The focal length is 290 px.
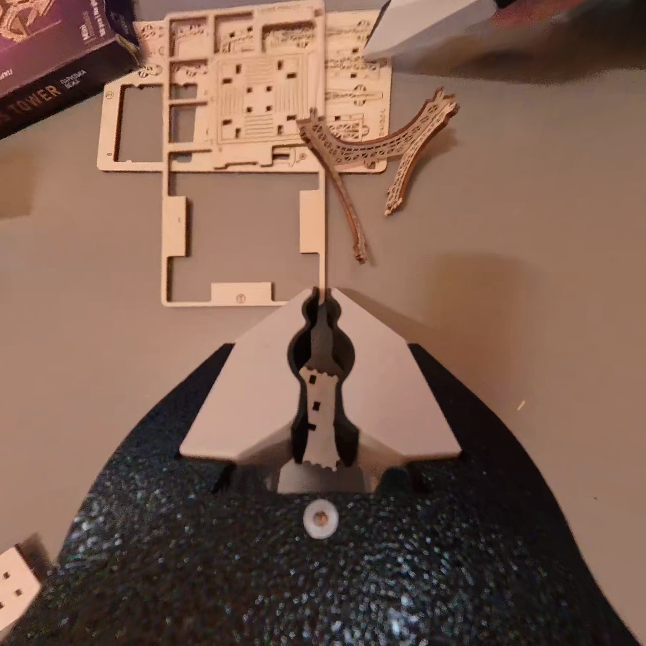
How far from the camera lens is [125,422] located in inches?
6.31

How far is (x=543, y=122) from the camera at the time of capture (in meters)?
0.148

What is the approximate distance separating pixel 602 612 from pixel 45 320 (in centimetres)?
24.2

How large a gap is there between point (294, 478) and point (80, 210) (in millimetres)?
195

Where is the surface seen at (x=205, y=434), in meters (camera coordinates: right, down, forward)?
(-0.028, 0.026, 0.068)

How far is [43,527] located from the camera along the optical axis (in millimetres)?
161

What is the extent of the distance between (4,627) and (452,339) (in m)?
0.275

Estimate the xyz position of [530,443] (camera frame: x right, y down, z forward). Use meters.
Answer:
(0.101, 0.059, 0.141)

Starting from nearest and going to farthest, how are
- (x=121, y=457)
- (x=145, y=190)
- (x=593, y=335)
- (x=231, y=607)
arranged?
(x=231, y=607) < (x=121, y=457) < (x=593, y=335) < (x=145, y=190)

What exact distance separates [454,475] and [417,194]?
0.137 metres

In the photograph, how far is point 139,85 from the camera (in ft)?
0.548

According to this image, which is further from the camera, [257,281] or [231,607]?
[257,281]

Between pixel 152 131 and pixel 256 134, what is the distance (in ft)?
0.209

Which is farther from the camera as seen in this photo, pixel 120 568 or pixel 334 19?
pixel 334 19

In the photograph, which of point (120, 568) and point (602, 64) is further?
point (602, 64)

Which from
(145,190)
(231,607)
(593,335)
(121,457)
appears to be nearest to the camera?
(231,607)

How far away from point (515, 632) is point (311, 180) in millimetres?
172

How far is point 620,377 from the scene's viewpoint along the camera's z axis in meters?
0.139

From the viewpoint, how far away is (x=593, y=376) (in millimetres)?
140

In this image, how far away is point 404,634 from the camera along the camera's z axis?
3.9 centimetres

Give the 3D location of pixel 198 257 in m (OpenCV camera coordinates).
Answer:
(-0.070, -0.037, 0.161)

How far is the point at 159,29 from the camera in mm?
168

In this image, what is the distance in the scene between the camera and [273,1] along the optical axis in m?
0.165
